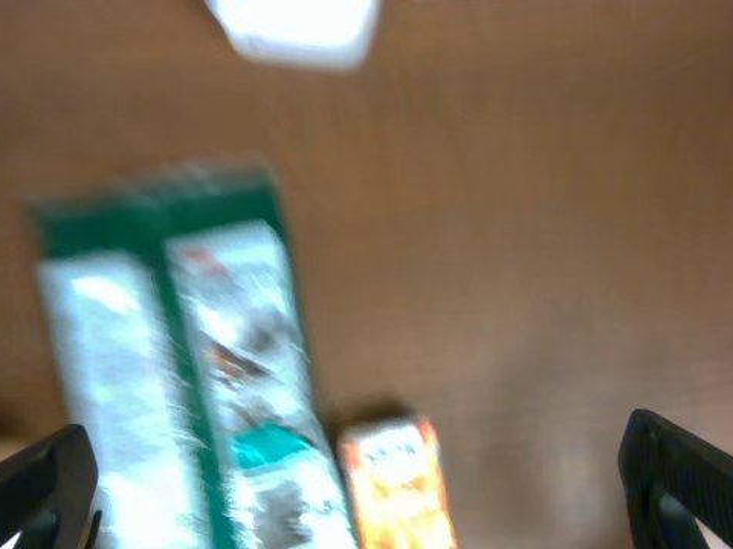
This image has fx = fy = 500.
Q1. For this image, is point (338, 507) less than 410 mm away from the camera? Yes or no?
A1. yes

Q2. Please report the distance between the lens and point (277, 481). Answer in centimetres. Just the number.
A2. 27.2

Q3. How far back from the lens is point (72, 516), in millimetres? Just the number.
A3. 86

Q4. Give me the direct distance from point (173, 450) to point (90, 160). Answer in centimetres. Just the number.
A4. 17.6

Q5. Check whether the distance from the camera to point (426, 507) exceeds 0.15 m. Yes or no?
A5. yes

